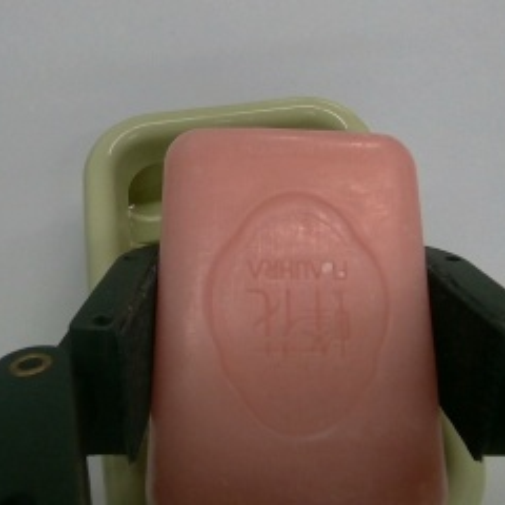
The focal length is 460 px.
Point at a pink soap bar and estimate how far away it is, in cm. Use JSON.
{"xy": [295, 405], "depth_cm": 7.5}
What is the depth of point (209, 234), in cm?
8.2
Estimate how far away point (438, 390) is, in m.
0.08
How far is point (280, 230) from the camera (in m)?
0.08
